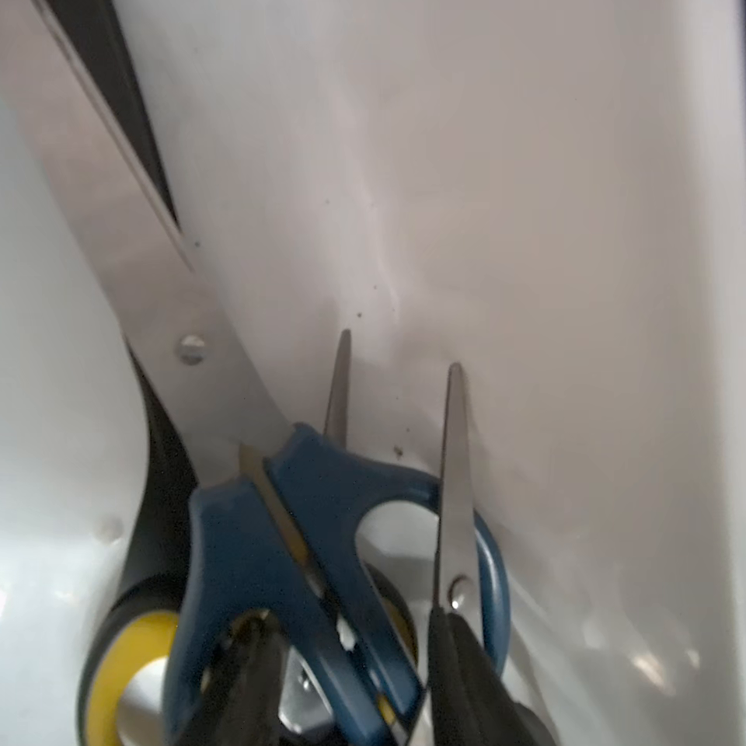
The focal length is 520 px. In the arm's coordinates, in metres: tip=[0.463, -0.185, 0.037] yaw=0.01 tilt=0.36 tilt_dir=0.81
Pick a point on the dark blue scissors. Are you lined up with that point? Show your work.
Dark blue scissors: pixel (257, 531)
Spot straight below the gripper: (358, 635)
Gap right in the image ≈ -0.017 m
Gap up in the image ≈ 0.024 m
Image right, in the arm's axes = (cos(yaw), sin(yaw)) = (cos(0.01), sin(0.01)) = (1.000, 0.010)
Image up, in the arm's axes = (-sin(yaw), cos(yaw)) = (-0.010, 1.000)
Move = gap right × image right + gap up × image up = -0.017 × (1.000, 0.010) + 0.024 × (-0.010, 1.000) = (-0.017, 0.024) m
Target = tip + move = (0.463, -0.185) + (-0.017, 0.024) = (0.446, -0.161) m
Length of the move = √((-0.017)² + 0.024²) = 0.029 m
Lined up (within 0.02 m)? 0.029 ≥ 0.02, so no
